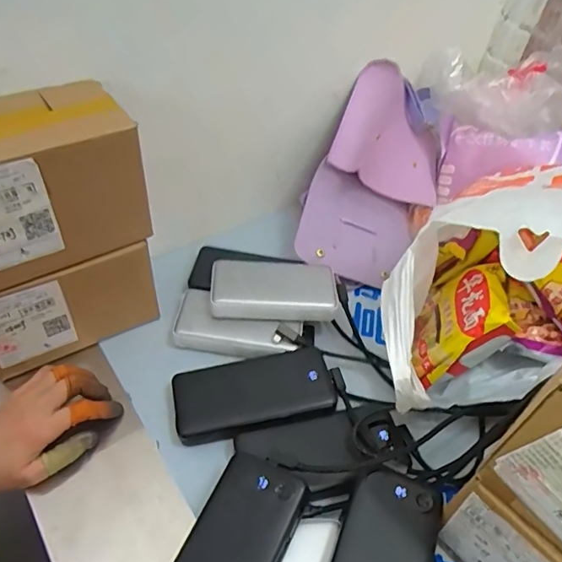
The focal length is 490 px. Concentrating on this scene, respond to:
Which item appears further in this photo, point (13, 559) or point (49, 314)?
point (13, 559)

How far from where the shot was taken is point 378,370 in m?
0.52

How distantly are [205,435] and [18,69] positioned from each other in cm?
35.9

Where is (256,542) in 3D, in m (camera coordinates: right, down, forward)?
(-0.019, 0.201, 0.366)

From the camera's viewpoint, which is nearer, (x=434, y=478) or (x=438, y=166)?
(x=434, y=478)

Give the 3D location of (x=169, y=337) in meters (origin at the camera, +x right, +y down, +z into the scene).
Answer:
(-0.123, 0.062, 0.534)

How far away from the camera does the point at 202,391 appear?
48.5 cm

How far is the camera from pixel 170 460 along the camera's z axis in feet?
1.52

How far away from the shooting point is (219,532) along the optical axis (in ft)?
1.23

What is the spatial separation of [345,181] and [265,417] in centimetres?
34.1

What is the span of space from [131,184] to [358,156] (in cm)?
33.0

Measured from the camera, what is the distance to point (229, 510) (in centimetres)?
38.3

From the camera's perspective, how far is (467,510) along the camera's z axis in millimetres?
362

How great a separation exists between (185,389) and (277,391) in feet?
0.30

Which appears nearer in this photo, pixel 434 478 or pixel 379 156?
pixel 434 478

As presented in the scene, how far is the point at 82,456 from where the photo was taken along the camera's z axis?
446 millimetres

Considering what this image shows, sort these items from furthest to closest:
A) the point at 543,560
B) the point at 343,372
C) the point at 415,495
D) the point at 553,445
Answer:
the point at 343,372, the point at 415,495, the point at 543,560, the point at 553,445

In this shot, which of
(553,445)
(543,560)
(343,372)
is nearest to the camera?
(553,445)

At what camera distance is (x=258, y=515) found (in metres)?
0.38

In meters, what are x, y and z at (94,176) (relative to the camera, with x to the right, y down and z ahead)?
(-0.154, -0.086, 0.412)

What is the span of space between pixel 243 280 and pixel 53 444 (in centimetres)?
25.3

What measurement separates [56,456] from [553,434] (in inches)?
15.40

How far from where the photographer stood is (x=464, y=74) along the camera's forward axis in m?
0.68
